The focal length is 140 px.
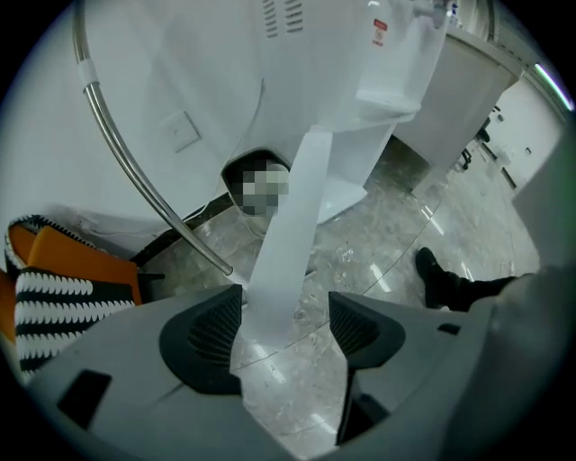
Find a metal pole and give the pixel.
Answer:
(136, 172)

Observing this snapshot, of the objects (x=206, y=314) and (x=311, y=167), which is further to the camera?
(x=311, y=167)

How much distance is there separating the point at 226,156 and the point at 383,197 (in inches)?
28.66

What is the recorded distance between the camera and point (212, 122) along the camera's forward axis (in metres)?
0.296

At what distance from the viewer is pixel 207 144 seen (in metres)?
0.338

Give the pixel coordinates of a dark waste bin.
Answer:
(256, 176)

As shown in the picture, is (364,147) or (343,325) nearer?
(343,325)

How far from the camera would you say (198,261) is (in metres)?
0.528

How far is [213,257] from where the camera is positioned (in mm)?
236

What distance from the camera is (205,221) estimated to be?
23.66 inches

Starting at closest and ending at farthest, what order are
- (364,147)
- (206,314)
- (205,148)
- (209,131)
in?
(206,314), (209,131), (205,148), (364,147)

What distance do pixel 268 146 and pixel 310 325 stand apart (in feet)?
2.172

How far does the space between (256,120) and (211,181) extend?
264 mm

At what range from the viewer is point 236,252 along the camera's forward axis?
536mm

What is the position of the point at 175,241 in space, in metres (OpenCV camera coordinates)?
(-0.560, 0.071, 0.566)

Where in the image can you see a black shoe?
(436, 271)

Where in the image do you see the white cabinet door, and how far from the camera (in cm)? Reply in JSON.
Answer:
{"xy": [288, 226], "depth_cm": 12.9}

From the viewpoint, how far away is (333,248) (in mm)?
519

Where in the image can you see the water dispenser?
[342,73]

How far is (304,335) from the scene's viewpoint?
0.401 meters

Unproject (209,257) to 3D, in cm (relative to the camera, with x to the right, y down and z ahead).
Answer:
(-14.6, 5.6, 22.9)

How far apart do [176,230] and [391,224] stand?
2.431ft
